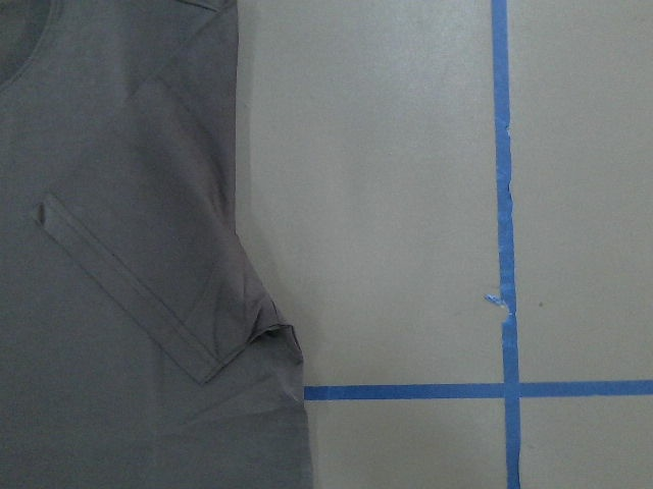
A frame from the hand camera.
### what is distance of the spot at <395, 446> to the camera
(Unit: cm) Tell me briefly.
31.9 cm from the camera.

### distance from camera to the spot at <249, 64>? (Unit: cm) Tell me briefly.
33.3 cm from the camera.

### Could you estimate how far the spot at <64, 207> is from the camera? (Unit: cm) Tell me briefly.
Approximately 33.9 cm.

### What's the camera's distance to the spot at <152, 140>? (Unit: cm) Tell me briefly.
About 33.6 cm from the camera.

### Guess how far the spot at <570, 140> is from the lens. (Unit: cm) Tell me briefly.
Roughly 31.4 cm.

